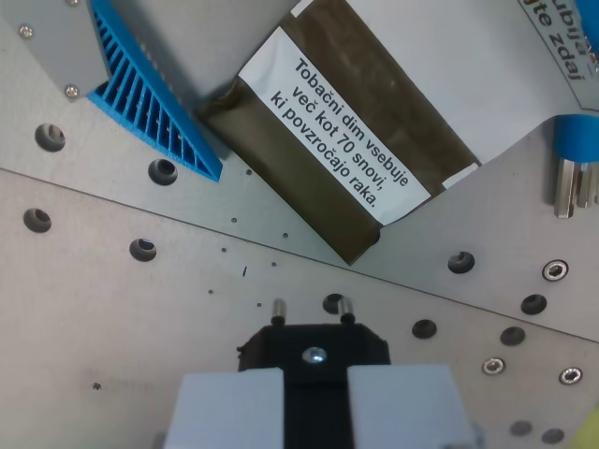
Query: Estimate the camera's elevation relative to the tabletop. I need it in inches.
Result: 13.4
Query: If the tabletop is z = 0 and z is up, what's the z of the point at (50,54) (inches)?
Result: 1.6
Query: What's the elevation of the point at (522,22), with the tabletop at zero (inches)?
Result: 1.2
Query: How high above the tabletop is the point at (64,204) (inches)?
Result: 0.0
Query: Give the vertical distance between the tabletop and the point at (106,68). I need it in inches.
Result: 1.5
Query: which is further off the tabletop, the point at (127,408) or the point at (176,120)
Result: point at (176,120)
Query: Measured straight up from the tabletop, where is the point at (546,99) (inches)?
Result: 0.8
